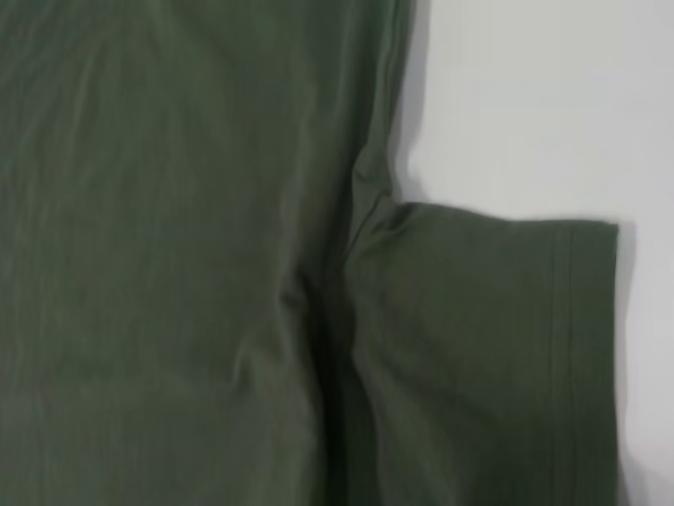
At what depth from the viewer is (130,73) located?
0.381 metres

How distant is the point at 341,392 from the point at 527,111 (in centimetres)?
13.3

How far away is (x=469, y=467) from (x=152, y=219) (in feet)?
0.671

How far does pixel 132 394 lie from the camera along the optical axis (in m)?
0.309

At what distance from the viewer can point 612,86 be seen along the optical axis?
239 millimetres

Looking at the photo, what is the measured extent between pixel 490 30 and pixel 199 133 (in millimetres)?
156

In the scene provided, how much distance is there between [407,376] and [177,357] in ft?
0.386

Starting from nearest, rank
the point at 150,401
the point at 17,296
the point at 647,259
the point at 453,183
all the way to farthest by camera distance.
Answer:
the point at 647,259 < the point at 453,183 < the point at 150,401 < the point at 17,296

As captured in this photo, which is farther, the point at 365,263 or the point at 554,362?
the point at 365,263

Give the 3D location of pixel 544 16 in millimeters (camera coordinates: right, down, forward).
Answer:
(82, -97, 261)

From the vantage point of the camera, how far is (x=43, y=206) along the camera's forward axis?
385 millimetres

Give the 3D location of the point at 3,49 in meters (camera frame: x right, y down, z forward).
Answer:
(-0.245, -0.148, 0.464)

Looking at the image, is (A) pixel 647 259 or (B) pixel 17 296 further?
(B) pixel 17 296

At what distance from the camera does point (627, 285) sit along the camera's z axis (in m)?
0.217

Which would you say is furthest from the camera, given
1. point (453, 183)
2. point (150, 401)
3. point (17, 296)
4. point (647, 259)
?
point (17, 296)

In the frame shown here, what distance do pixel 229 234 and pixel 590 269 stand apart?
165 millimetres

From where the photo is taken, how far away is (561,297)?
0.224 m

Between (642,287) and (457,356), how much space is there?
67mm

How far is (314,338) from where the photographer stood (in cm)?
26.7

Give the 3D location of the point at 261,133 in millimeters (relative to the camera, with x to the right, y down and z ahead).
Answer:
(-40, -60, 316)

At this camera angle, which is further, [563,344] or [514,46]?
[514,46]

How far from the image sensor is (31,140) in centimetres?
41.1

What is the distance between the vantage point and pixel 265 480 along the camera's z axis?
260mm
